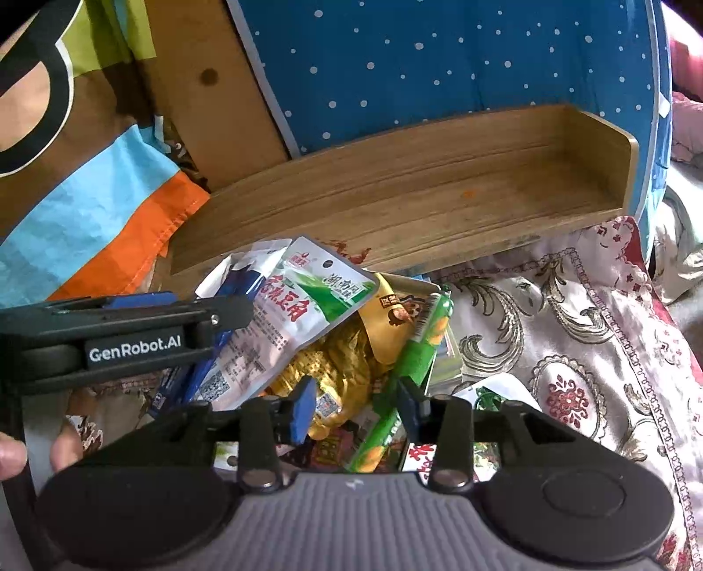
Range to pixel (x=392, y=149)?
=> 28 centimeters.
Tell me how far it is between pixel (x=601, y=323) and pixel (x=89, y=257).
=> 43 centimeters.
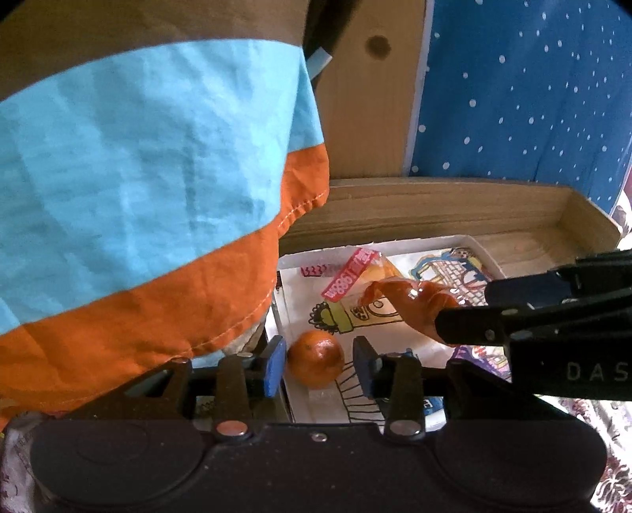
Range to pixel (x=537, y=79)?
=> 18 centimeters.
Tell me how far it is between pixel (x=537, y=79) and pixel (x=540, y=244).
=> 21 centimeters.
